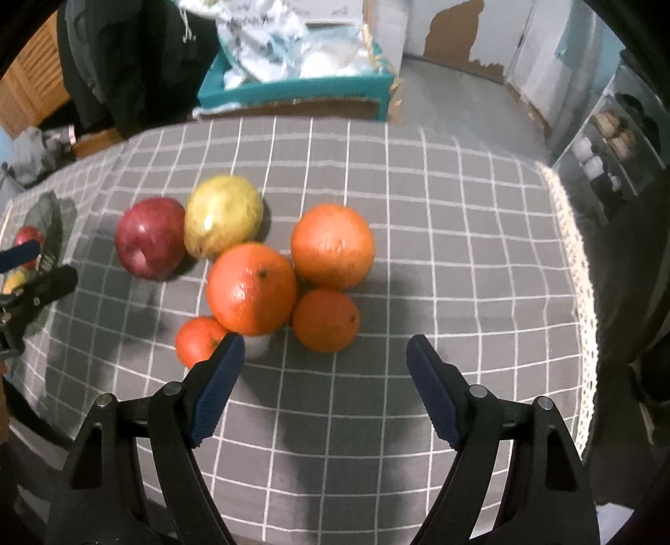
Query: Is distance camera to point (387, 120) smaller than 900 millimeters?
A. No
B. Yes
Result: B. Yes
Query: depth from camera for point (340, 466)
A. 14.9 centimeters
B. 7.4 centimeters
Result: A. 14.9 centimeters
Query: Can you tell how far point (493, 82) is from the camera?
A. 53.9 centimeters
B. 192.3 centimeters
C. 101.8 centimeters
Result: C. 101.8 centimeters
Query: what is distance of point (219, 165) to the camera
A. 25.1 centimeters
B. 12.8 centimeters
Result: A. 25.1 centimeters
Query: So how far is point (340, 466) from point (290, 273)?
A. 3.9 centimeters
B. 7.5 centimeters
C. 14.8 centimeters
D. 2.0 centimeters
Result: C. 14.8 centimeters
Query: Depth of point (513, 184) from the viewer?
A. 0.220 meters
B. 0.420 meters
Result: A. 0.220 meters
